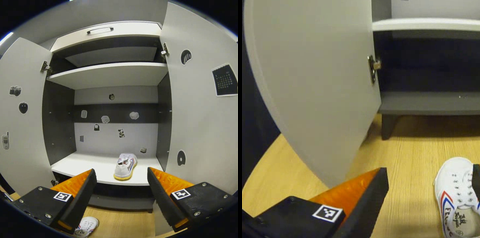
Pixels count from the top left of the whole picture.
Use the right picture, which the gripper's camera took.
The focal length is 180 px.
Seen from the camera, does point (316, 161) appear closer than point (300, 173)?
Yes

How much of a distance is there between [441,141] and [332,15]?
42.3cm

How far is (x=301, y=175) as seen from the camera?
0.45 metres

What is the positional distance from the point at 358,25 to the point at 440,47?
41.8 centimetres

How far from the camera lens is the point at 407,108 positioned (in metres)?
0.40

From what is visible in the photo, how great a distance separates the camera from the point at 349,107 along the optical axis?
29.6cm

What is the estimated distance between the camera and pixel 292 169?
0.48m

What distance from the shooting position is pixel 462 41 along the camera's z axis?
494 mm

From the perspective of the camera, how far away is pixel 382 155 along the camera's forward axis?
1.466 feet

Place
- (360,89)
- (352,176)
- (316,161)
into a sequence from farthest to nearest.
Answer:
(352,176) → (360,89) → (316,161)

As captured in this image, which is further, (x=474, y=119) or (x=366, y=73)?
(x=474, y=119)

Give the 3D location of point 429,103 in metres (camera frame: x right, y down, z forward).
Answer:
(0.166, -0.041, 0.397)

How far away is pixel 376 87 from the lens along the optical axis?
1.312 feet

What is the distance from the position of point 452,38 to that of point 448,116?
1.089ft

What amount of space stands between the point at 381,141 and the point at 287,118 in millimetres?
351

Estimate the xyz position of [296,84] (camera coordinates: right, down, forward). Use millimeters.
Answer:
(-73, -38, 179)

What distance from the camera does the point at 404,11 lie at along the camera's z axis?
1.665 feet
